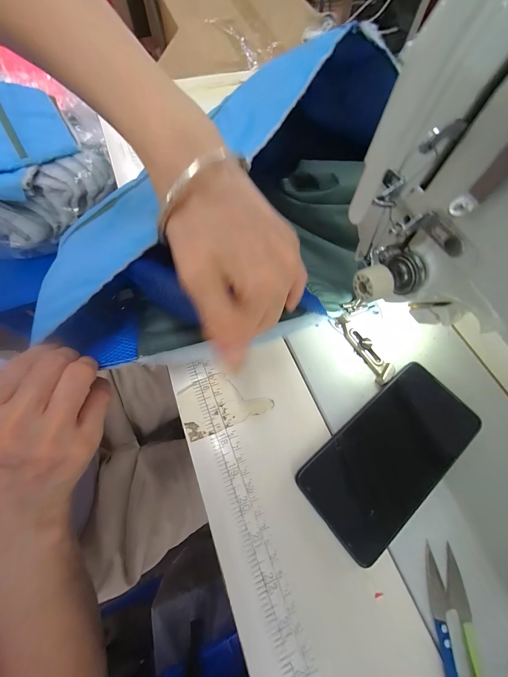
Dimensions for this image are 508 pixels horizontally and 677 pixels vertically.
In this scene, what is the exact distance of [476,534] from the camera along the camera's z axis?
199 millimetres

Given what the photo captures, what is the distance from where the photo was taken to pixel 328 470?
203 mm

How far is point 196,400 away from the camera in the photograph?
0.759ft

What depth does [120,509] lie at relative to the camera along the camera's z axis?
33.0 cm

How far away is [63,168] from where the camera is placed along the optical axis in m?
0.513

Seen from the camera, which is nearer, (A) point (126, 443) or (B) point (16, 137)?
(A) point (126, 443)

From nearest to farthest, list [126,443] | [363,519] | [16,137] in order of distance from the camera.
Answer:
[363,519] < [126,443] < [16,137]

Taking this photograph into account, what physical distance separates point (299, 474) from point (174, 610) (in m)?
0.554

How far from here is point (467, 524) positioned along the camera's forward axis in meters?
0.202

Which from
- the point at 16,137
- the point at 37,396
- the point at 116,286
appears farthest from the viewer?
the point at 16,137

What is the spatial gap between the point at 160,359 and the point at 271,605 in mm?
199

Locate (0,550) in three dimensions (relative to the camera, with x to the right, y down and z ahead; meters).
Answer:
(-0.161, 0.134, 0.155)

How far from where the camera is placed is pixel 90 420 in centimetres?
16.4

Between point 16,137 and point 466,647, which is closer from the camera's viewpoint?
point 466,647

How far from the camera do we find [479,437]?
0.228m

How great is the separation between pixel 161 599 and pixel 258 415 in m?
0.613

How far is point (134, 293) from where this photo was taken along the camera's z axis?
0.893 ft

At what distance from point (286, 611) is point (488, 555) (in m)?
0.163

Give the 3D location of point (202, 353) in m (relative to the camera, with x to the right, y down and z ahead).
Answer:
(-0.047, 0.014, 0.223)

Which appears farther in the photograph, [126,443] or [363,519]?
[126,443]

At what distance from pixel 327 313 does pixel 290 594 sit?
231 mm

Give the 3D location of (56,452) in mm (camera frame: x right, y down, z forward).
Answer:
(-118, 68, 146)

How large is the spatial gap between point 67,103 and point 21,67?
0.391 ft
